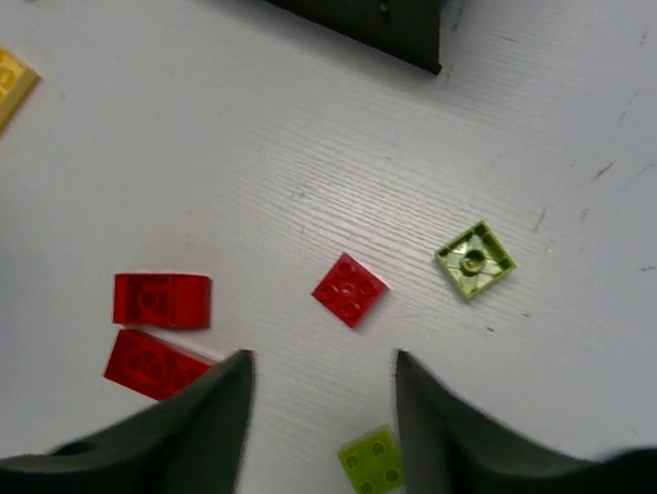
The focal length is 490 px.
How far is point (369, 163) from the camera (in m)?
0.300
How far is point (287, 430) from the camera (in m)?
0.301
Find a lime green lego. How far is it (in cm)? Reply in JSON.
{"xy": [372, 457], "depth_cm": 27.4}
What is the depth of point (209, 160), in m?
0.318
